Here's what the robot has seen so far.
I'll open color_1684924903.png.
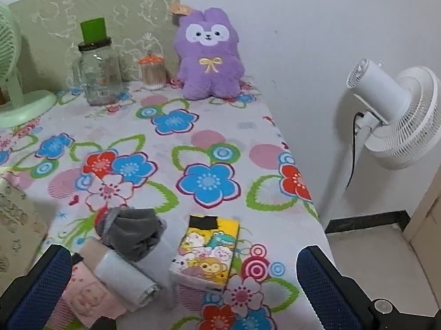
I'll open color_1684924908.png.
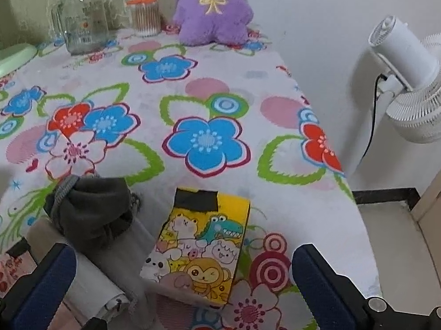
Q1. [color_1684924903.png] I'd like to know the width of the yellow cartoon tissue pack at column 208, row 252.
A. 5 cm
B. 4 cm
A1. A. 5 cm

